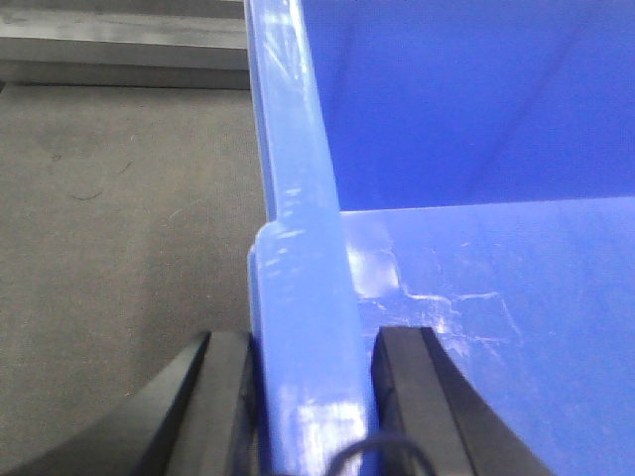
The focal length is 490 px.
1. Pick the nearer of the spot at pixel (164, 335) and the spot at pixel (111, 177). Format: JSON
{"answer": "spot at pixel (164, 335)"}
2. Camera-to-grey metal rail @ (119, 50) range? Report lengths in centimetres. Format: JSON
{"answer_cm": 76.1}
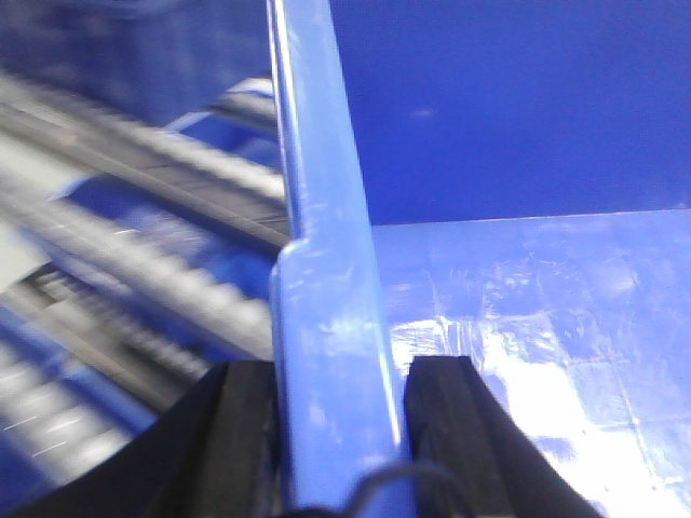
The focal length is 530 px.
3. Pick the nearer of the spot at pixel (674, 240) and the spot at pixel (409, 67). Format: JSON
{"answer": "spot at pixel (409, 67)"}
4. Camera-to-blue bin @ (323, 270) range? Report lengths in centimetres. Format: JSON
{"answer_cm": 11.1}
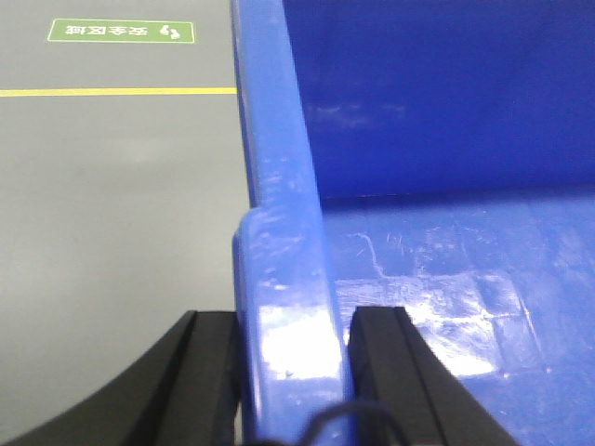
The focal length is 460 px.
5. Pick the nearer of the spot at pixel (259, 389) and the blue bin @ (278, 232). Format: JSON
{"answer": "spot at pixel (259, 389)"}
6. Camera-to-spot at pixel (249, 68) range? Report lengths in centimetres. Format: JSON
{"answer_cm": 14.6}
